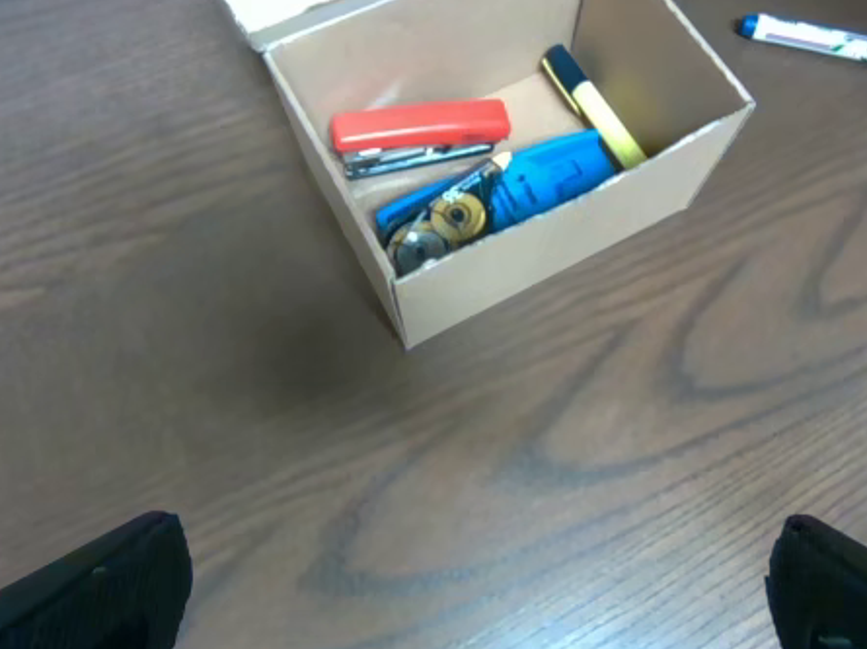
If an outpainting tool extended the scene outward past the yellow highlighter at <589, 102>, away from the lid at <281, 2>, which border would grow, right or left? right
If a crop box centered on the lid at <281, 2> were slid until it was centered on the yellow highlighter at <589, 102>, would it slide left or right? right
